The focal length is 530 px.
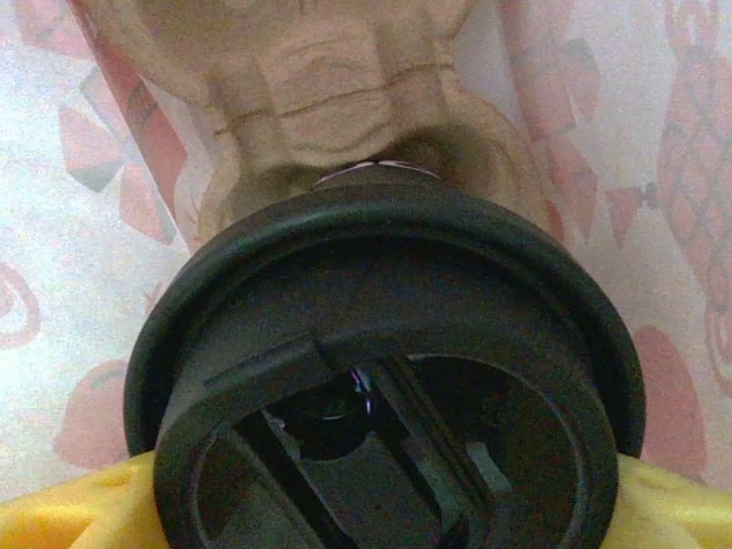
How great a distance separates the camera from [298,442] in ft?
0.266

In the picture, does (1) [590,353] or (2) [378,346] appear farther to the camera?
(1) [590,353]

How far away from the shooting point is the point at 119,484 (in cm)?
8.0

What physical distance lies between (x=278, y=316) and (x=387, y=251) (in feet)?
0.061

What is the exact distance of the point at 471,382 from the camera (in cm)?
7.6

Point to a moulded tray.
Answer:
(342, 92)

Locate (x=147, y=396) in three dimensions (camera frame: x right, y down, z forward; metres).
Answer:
(-0.037, 0.021, 0.091)

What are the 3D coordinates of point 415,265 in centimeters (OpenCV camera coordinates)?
(0.7, -0.1, 7.7)

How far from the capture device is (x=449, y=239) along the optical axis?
80 millimetres

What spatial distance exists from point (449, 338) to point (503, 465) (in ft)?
0.088

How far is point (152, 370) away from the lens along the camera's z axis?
8.9 cm

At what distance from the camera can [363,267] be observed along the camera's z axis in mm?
78

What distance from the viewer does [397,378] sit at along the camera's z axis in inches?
2.94

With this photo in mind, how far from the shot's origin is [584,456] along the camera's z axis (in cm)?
7.5

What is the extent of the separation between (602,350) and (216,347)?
62 millimetres

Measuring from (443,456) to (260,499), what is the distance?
0.029 meters

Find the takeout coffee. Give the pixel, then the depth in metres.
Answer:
[382,418], 0.081 metres
